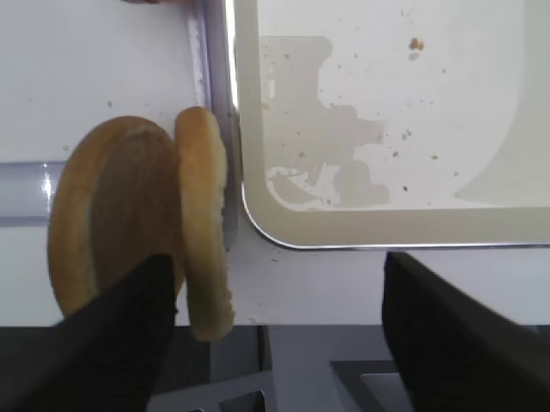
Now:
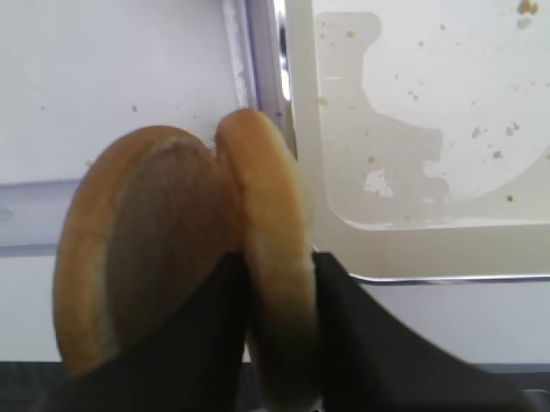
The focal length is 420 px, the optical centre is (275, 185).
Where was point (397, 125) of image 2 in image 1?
[321, 128]
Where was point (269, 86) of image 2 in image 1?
[222, 91]
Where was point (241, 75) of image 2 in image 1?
[200, 82]
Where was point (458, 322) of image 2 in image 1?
[368, 289]
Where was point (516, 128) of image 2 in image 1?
[409, 134]
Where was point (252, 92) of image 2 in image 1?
[208, 96]
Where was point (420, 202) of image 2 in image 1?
[339, 189]
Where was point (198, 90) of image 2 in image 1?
[165, 92]
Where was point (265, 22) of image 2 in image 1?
[221, 42]
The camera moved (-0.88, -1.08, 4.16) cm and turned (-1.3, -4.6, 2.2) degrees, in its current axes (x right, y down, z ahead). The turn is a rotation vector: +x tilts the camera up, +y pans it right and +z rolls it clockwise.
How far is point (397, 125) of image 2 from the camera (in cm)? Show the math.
In image 1: (321, 128)
Lens distortion: small
Corrected for the turn = (321, 128) rotated by (1.3, 4.6, -2.2) degrees = (353, 115)
Shift in x = 353 - 397 = -44 px
Pixels from centre = 353 - 275 = 78 px
Depth = (focal length * move right - pixels from centre * move ahead) / shift = (420 * (-0.88) - 78 * 4.16) / (-44) = (-369.6 - 324.48) / (-44) = -694.08 / (-44) = 15.8 cm
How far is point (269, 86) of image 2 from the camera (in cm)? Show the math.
In image 1: (222, 91)
Lens distortion: small
Corrected for the turn = (222, 91) rotated by (1.3, 4.6, -2.2) degrees = (252, 83)
Shift in x = 252 - 269 = -17 px
Pixels from centre = 252 - 275 = -23 px
Depth = (focal length * move right - pixels from centre * move ahead) / shift = (420 * (-0.88) - (-23) * 4.16) / (-17) = (-369.6 - (-95.68)) / (-17) = -273.92 / (-17) = 16.1 cm
